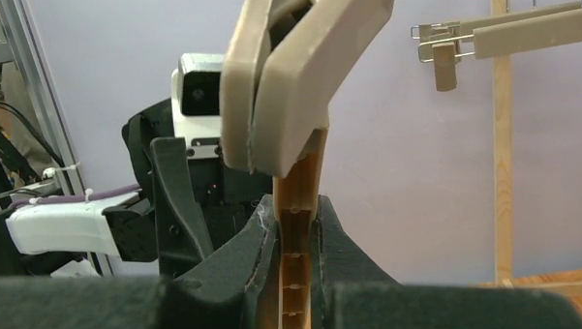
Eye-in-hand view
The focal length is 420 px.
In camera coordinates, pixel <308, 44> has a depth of eight centimetres.
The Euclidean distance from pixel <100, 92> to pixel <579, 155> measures eighty-five centimetres.
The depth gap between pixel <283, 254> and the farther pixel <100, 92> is sixty-one centimetres.
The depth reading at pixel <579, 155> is seventy-one centimetres.
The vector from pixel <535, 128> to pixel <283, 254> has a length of seventy-three centimetres.
